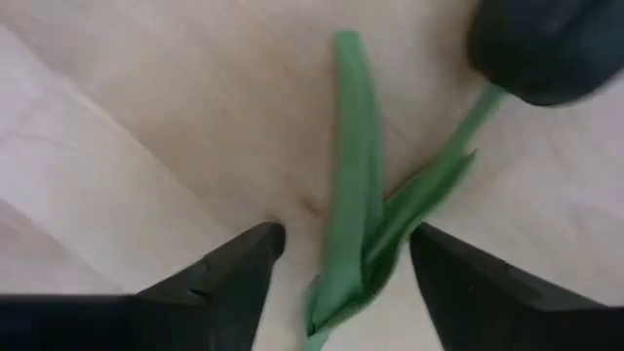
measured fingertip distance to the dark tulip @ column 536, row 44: 7 cm.
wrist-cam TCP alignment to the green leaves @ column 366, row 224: Right by 1 cm, then up by 1 cm.
